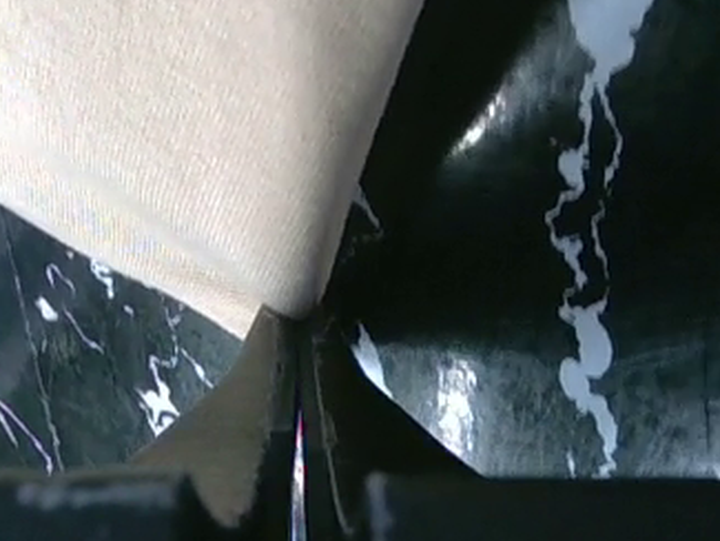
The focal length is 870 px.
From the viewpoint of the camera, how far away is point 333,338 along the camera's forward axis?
12.5 centimetres

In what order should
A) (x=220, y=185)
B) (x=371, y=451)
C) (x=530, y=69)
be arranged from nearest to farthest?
(x=371, y=451), (x=530, y=69), (x=220, y=185)

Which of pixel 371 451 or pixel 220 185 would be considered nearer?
pixel 371 451

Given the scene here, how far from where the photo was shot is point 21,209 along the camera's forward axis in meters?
0.170

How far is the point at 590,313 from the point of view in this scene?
12.2 centimetres

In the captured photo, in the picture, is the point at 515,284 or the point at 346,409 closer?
the point at 346,409

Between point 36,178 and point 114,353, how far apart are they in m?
0.052

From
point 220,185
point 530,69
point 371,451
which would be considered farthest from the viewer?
point 220,185

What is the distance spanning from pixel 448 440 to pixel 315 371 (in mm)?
47

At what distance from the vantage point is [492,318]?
0.132 meters

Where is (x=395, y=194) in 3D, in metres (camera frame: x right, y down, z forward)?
(0.005, -0.011, 0.129)

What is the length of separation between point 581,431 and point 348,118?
0.058 meters

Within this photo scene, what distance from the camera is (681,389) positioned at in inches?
4.75

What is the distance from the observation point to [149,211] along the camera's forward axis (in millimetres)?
145

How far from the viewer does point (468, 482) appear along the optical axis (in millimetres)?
35

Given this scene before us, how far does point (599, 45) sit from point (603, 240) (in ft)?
0.086

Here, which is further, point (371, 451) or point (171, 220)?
point (171, 220)

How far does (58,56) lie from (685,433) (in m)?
0.111

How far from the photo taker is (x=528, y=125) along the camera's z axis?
0.112 m

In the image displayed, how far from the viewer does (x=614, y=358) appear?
0.406 feet

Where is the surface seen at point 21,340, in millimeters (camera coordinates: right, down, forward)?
(-86, 18, 216)

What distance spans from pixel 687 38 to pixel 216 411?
6.7 centimetres

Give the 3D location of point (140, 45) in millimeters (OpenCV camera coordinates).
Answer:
(-33, -34, 128)
